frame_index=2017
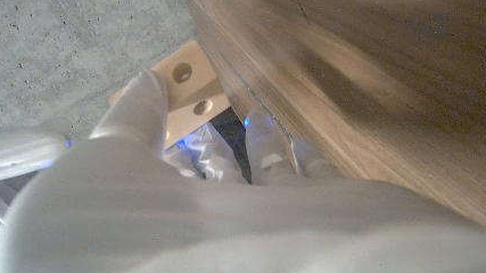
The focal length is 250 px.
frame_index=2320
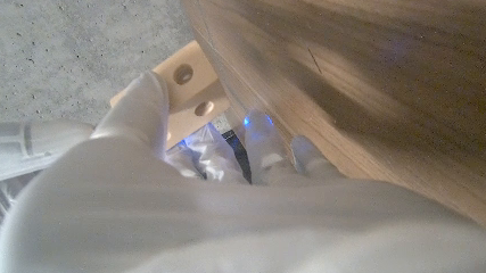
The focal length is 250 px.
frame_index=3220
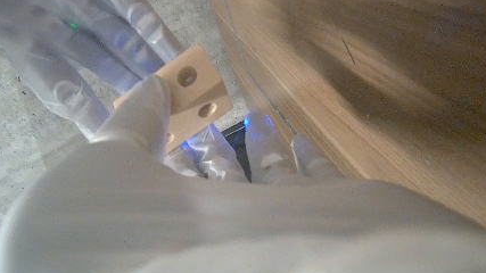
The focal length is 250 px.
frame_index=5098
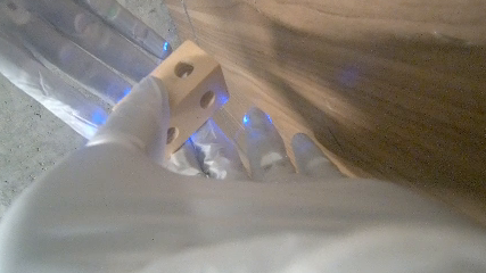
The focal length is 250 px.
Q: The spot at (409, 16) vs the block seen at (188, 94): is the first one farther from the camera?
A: no
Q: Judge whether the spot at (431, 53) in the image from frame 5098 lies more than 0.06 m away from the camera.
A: yes
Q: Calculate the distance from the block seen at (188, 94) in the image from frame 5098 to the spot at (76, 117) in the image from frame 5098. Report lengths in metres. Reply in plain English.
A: The straight-line distance between the block seen at (188, 94) in the image from frame 5098 and the spot at (76, 117) in the image from frame 5098 is 0.09 m.
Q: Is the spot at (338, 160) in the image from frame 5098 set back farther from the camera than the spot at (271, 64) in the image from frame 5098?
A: no
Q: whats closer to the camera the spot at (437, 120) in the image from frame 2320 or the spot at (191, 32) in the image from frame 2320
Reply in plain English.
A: Measured from the camera, the closer of the spot at (437, 120) in the image from frame 2320 and the spot at (191, 32) in the image from frame 2320 is the spot at (437, 120) in the image from frame 2320.
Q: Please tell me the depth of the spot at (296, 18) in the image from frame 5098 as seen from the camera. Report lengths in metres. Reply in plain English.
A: The camera sees the spot at (296, 18) in the image from frame 5098 at a depth of 0.17 m.
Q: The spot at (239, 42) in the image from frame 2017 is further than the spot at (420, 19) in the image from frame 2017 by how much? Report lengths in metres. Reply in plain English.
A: Relative to the spot at (420, 19) in the image from frame 2017, the spot at (239, 42) in the image from frame 2017 is further back by 0.29 m.
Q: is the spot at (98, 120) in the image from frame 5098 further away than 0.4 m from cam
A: no
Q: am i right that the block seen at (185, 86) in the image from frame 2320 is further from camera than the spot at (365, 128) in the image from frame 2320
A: no
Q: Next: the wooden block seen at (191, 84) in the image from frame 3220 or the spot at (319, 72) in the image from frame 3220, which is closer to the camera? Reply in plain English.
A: Of the wooden block seen at (191, 84) in the image from frame 3220 and the spot at (319, 72) in the image from frame 3220, the shallower in depth is the wooden block seen at (191, 84) in the image from frame 3220.
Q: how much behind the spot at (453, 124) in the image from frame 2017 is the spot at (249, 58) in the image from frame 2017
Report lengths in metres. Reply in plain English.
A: The depth of the spot at (249, 58) in the image from frame 2017 exceeds that of the spot at (453, 124) in the image from frame 2017 by 0.28 m.
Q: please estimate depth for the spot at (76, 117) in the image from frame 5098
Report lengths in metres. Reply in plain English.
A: Measured from the camera, the spot at (76, 117) in the image from frame 5098 is 0.16 m away.
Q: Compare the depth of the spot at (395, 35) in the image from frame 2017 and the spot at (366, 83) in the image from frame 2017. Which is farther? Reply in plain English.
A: Looking at the spot at (395, 35) in the image from frame 2017 and the spot at (366, 83) in the image from frame 2017, the one further back is the spot at (366, 83) in the image from frame 2017.
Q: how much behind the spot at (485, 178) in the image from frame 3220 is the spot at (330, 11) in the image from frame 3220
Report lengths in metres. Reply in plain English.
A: Measured from the camera, the spot at (330, 11) in the image from frame 3220 sits behind the spot at (485, 178) in the image from frame 3220 by 0.07 m.
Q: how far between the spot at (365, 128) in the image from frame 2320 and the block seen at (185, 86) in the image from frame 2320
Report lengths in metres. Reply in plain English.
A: The distance of the spot at (365, 128) in the image from frame 2320 from the block seen at (185, 86) in the image from frame 2320 is about 0.12 m.
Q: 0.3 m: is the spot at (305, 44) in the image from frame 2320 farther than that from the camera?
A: no
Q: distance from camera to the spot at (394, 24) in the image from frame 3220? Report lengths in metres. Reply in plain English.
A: The spot at (394, 24) in the image from frame 3220 lies at roughly 0.15 m from the camera.
